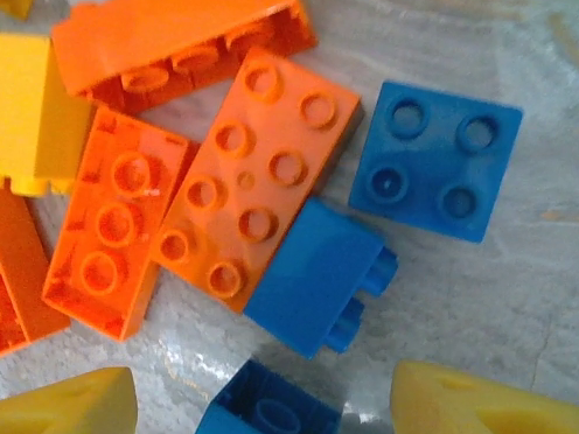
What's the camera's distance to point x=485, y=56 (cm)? 12.2 cm
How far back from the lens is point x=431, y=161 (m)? 0.106 m
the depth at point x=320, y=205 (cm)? 10.1 cm
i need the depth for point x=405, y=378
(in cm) 8.7 cm
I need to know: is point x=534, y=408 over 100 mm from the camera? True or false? false
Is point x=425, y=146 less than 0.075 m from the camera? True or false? false
